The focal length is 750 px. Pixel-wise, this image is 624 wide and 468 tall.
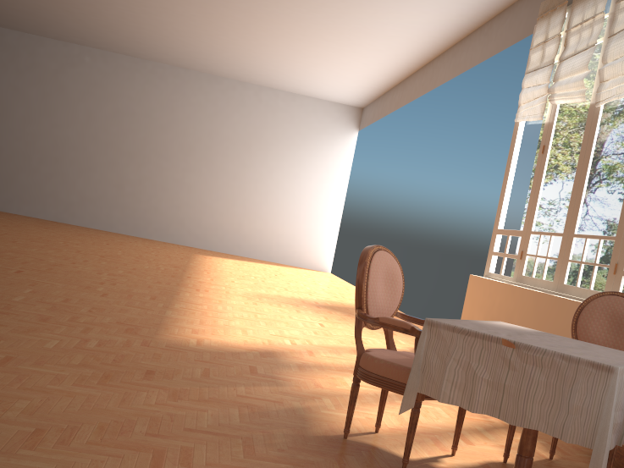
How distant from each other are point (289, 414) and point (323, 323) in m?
4.02

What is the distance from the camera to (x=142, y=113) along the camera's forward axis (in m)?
17.3

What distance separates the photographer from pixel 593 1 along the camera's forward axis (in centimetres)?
645

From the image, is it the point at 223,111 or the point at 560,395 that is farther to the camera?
the point at 223,111

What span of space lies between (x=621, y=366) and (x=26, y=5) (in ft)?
46.0

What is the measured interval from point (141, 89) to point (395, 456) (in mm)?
15176

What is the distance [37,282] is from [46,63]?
1159 cm

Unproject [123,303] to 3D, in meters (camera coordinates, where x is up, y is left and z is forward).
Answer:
(-0.60, 1.63, 6.52)

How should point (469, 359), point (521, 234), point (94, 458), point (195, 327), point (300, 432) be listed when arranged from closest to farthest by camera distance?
point (94, 458), point (469, 359), point (300, 432), point (195, 327), point (521, 234)

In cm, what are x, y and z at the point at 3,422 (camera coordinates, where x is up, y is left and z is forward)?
(-72, 117, 284)

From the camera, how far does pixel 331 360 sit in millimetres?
5656

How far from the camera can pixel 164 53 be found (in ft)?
52.9

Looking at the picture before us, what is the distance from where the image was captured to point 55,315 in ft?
17.5

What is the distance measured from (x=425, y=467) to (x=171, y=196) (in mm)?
14774

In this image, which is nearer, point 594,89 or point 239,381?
point 239,381

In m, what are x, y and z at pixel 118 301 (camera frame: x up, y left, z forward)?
(-0.59, 1.69, 6.56)

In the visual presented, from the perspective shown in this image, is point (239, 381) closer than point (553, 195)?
Yes

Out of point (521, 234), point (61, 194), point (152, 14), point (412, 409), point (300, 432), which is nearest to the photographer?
point (412, 409)

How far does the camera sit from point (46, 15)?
48.3ft

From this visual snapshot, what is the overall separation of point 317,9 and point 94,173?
8.41 meters

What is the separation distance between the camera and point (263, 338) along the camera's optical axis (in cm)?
605

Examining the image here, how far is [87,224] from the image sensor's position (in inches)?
679

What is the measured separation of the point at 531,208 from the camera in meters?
6.95
